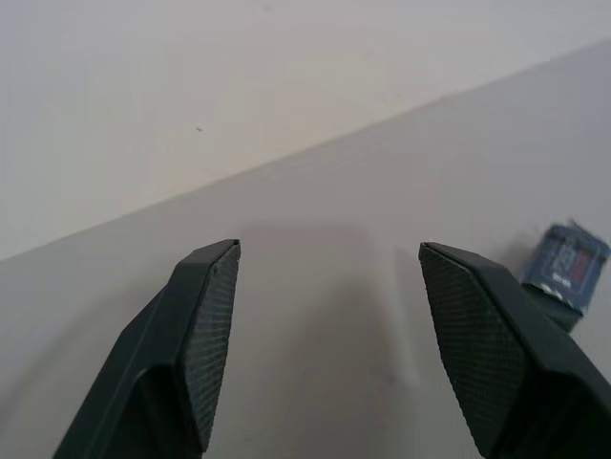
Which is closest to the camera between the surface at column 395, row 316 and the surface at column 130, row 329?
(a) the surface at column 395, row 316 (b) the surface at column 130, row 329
(b)
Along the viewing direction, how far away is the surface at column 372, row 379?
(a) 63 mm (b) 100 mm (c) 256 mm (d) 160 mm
(b)
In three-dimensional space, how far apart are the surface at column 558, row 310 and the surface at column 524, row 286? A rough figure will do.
11 mm
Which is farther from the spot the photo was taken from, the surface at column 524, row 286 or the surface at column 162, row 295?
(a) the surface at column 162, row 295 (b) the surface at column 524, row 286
(b)
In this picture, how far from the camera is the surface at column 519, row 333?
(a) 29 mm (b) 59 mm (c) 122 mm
(b)
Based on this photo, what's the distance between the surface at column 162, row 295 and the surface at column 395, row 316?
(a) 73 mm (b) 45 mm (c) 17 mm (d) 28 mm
(a)
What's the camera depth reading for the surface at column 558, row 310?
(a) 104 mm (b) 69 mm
(a)
